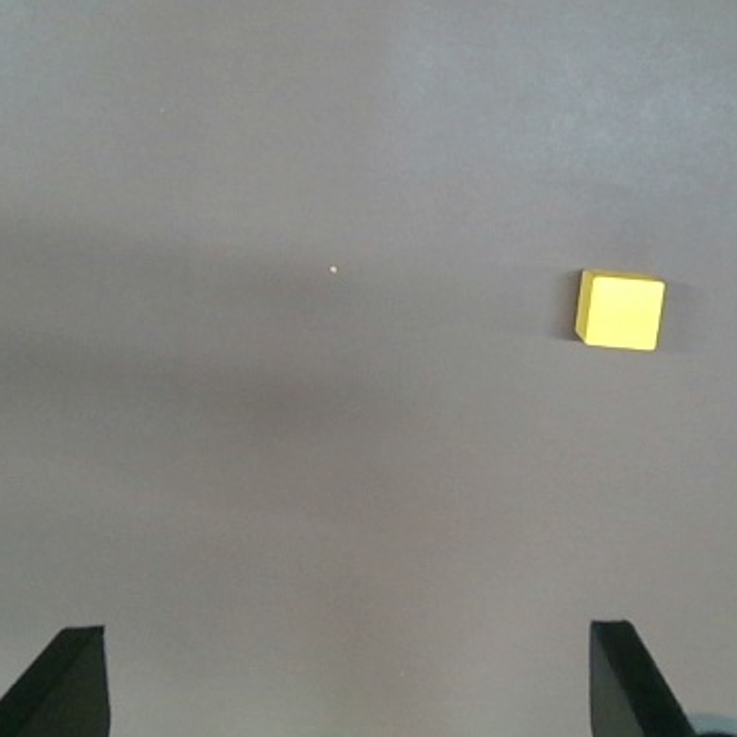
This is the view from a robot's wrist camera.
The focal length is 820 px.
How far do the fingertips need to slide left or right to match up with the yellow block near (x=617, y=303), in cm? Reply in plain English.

To line the gripper up with the yellow block near (x=617, y=303), it needs to move 16.5 centimetres to the right.

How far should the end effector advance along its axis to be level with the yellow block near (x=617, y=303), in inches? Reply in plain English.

The approach-axis offset between the TCP and the yellow block near (x=617, y=303) is 16.4 inches.

